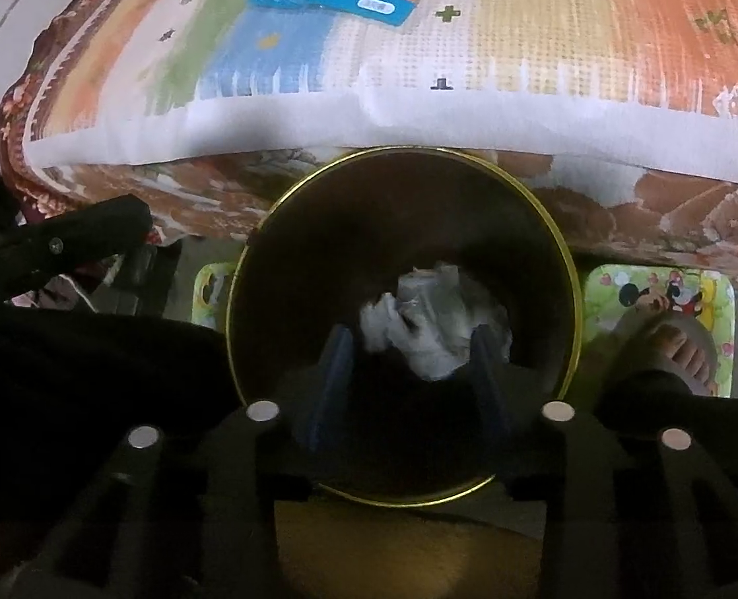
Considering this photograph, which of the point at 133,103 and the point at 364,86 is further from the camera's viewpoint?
the point at 133,103

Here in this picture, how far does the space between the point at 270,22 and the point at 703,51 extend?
0.33 meters

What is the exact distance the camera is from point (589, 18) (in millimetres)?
176

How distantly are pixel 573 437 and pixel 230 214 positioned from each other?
1.909 ft

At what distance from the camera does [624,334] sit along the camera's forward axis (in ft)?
1.36

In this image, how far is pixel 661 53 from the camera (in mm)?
160

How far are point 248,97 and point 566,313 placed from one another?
270 mm

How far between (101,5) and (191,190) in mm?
542

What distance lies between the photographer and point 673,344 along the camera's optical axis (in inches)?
13.63

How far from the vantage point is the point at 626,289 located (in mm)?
421

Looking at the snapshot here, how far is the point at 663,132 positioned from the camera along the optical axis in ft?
0.58

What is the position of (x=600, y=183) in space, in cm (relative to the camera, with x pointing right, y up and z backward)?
(15.2, 7.3, -22.7)

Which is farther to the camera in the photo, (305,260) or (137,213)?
(305,260)

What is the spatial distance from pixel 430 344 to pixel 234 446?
34.7cm

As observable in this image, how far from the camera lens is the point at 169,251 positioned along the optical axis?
0.99 m

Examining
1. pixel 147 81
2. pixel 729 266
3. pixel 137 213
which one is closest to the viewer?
pixel 137 213

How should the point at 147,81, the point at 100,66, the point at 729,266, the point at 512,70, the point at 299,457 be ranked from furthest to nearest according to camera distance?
the point at 100,66, the point at 147,81, the point at 729,266, the point at 512,70, the point at 299,457

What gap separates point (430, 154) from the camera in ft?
0.84

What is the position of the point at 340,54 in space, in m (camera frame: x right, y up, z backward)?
(-0.023, 0.164, -0.238)

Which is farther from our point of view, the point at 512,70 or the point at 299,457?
the point at 512,70

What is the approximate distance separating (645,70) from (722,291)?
370 mm

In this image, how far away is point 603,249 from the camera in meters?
0.32

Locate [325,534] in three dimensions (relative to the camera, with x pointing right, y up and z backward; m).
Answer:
(-0.035, -0.174, -0.261)
